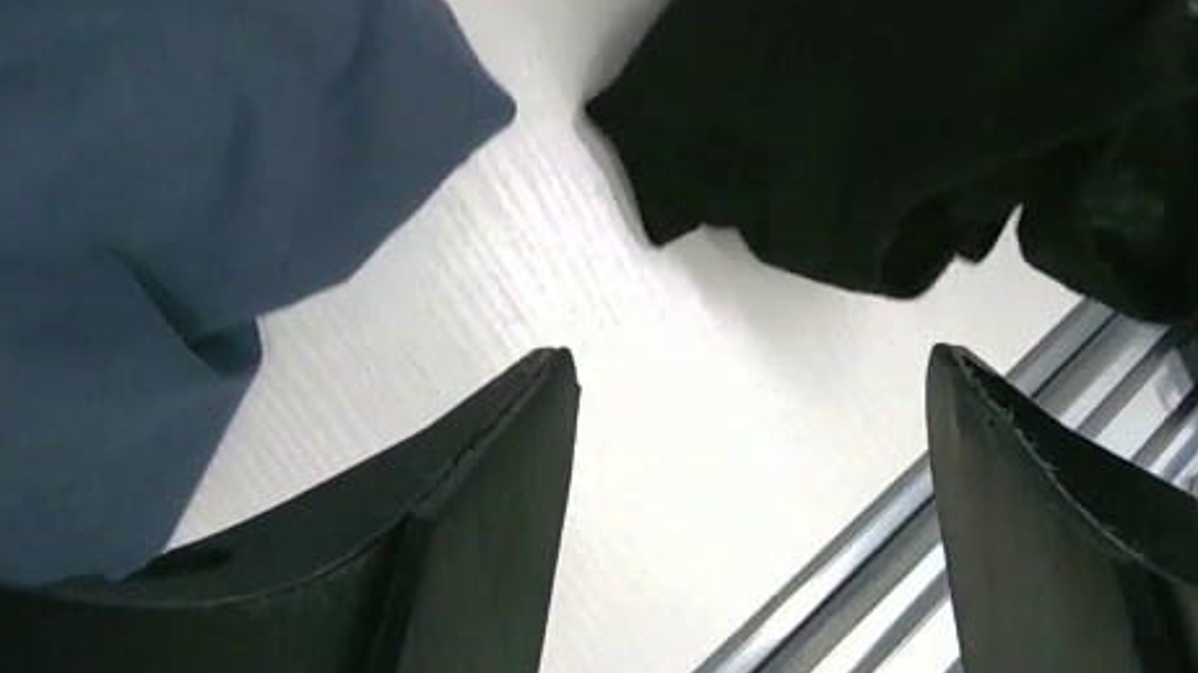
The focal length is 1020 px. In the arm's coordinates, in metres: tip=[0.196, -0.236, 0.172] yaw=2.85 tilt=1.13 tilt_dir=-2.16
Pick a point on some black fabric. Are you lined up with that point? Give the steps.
Black fabric: pixel (926, 35)
Going straight down, the gripper lands at: (449, 395)
Gap right in the picture ≈ 0.094 m
Gap up in the picture ≈ 0.093 m
Picture right, in the arm's axes = (cos(yaw), sin(yaw)) = (cos(2.85), sin(2.85)) = (-0.958, 0.287)
Picture up, in the arm's axes = (-sin(yaw), cos(yaw)) = (-0.287, -0.958)
Move = gap right × picture right + gap up × picture up = 0.094 × (-0.958, 0.287) + 0.093 × (-0.287, -0.958) = (-0.117, -0.062) m
New position = tip + move = (0.196, -0.236) + (-0.117, -0.062) = (0.079, -0.298) m
Distance to move = √((-0.117)² + (-0.062)²) = 0.132 m
Lined up (within 0.02 m)? 0.132 ≥ 0.02, so no
